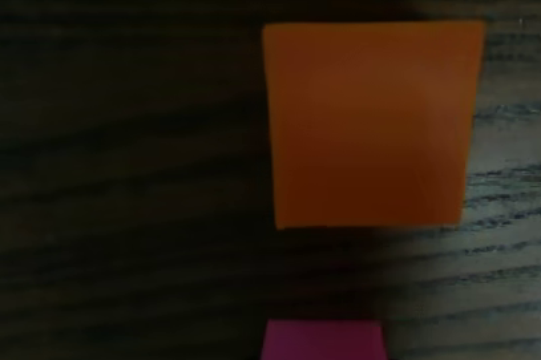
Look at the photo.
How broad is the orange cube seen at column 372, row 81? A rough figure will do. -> Just about 1 inch.
